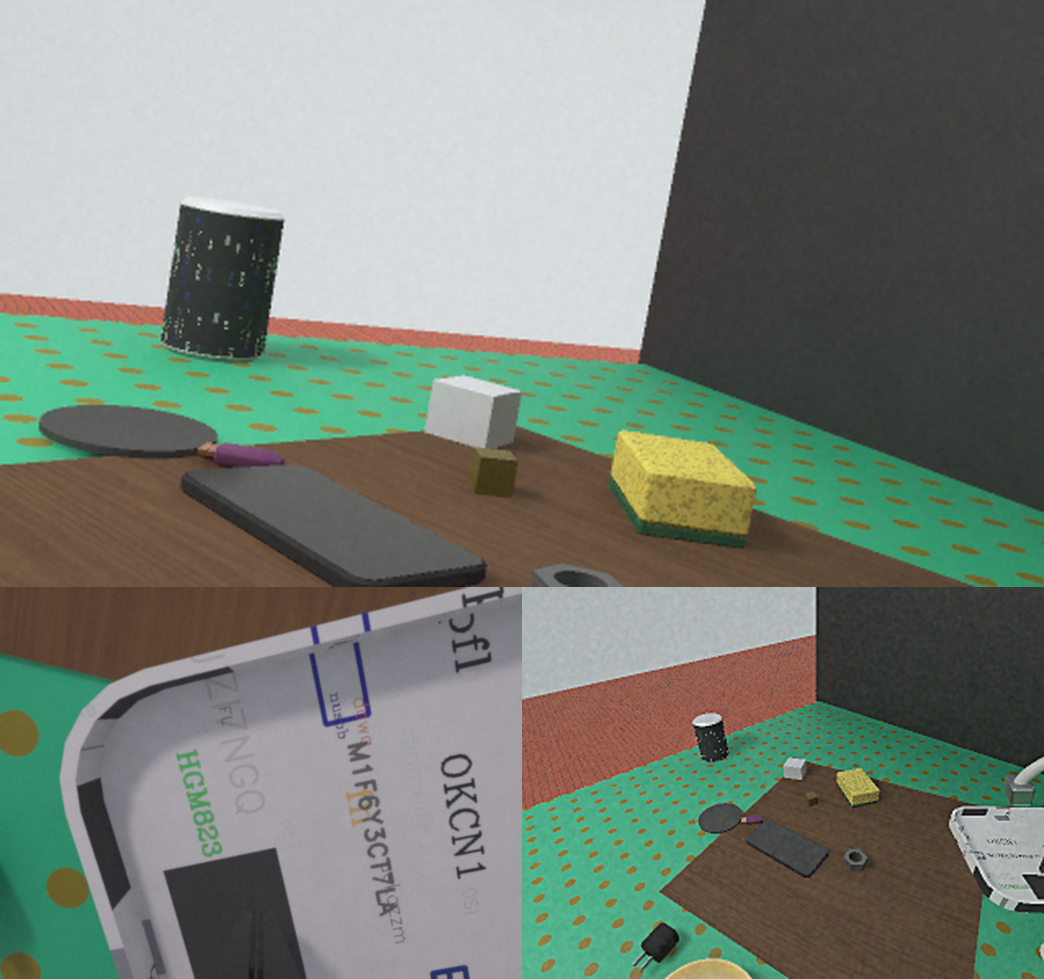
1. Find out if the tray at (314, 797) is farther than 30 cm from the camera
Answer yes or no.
No
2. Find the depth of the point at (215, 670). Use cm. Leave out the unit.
11.5
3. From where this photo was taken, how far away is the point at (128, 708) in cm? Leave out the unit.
13.1
